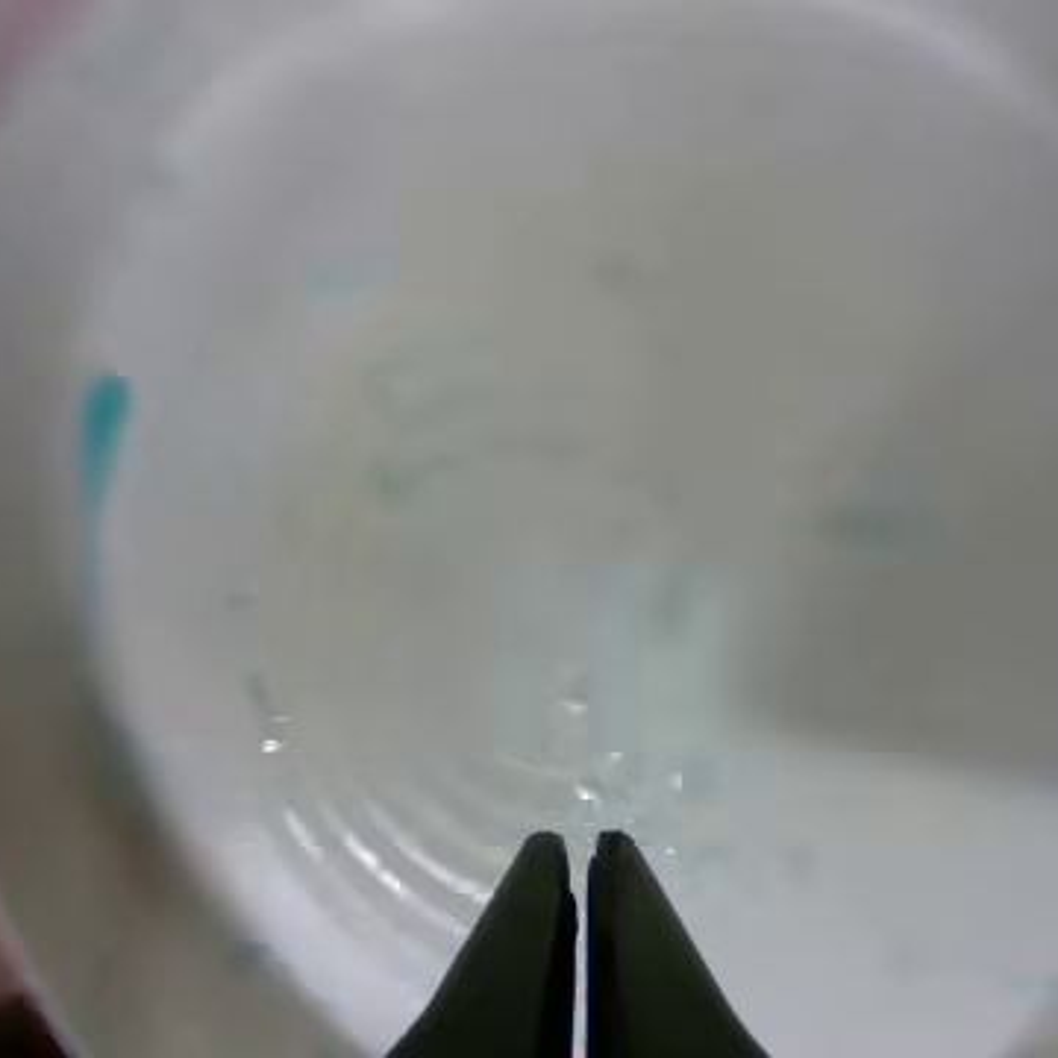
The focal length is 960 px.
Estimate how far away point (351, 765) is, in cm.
15.5
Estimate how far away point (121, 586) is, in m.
0.156
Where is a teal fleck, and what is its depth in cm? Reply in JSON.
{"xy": [107, 395], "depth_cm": 14.6}
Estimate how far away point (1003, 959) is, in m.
0.129
